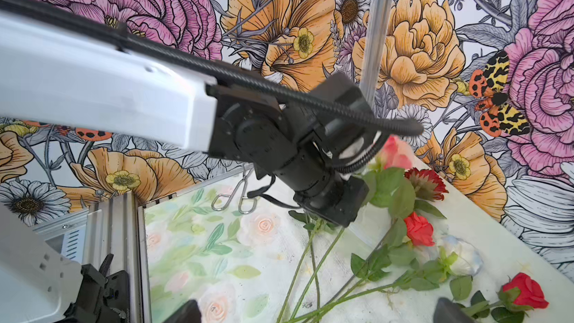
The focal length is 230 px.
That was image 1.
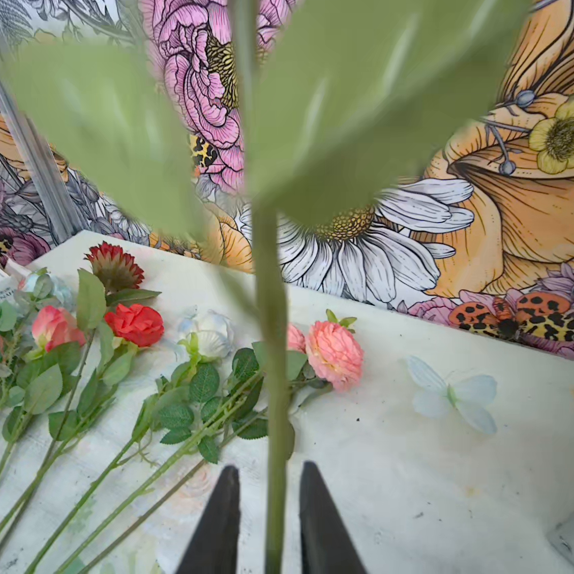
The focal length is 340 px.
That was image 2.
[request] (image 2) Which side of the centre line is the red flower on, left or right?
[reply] left
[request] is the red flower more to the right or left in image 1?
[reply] right
